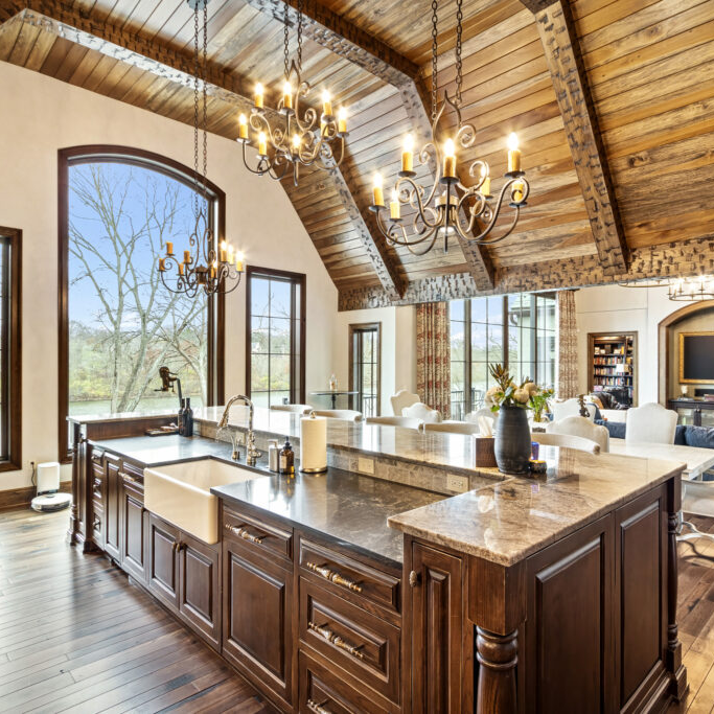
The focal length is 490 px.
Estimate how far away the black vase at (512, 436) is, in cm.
195.3
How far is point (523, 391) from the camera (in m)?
1.933
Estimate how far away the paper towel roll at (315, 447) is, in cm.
256.6
